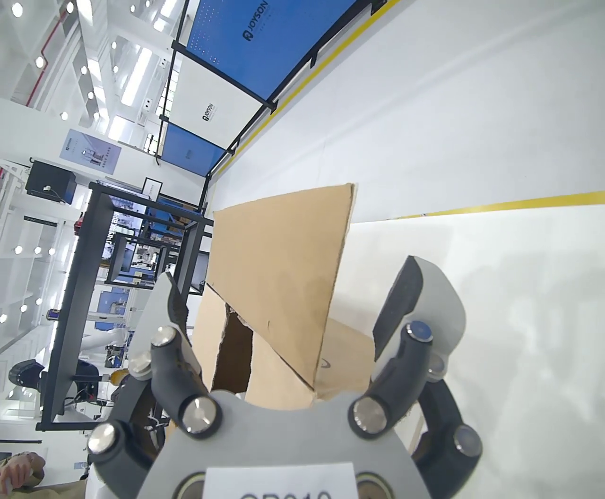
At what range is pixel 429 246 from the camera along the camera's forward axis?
25.0 centimetres

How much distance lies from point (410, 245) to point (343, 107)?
1.670m

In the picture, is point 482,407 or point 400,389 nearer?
point 400,389

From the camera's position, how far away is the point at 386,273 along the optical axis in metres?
0.290

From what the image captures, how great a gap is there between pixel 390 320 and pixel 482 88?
1.246m

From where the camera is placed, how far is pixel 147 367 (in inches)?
2.84

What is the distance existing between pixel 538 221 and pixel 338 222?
0.186 m

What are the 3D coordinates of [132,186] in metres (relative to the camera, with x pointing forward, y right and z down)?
(3.662, -2.668, -0.992)

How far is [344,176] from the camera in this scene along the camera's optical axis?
141.0cm

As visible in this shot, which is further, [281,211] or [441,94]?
[441,94]

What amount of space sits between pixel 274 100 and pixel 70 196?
11.672 ft

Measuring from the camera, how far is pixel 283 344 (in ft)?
0.503

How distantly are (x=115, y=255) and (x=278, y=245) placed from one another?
189.7 cm

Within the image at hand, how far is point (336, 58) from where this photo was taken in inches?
71.97

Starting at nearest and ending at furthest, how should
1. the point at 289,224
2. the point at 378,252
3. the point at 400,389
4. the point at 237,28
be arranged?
the point at 400,389 → the point at 289,224 → the point at 378,252 → the point at 237,28

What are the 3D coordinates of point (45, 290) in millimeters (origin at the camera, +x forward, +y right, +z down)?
(3707, -4320, 736)

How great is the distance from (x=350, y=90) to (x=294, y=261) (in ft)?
6.058

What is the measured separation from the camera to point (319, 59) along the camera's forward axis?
2070mm

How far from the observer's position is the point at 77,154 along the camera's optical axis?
3.343 m

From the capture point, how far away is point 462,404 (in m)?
0.194

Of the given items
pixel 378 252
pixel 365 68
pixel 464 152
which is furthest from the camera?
pixel 365 68

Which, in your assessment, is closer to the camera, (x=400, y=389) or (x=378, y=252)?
(x=400, y=389)

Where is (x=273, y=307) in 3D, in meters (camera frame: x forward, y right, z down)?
(0.169, -0.017, 0.045)
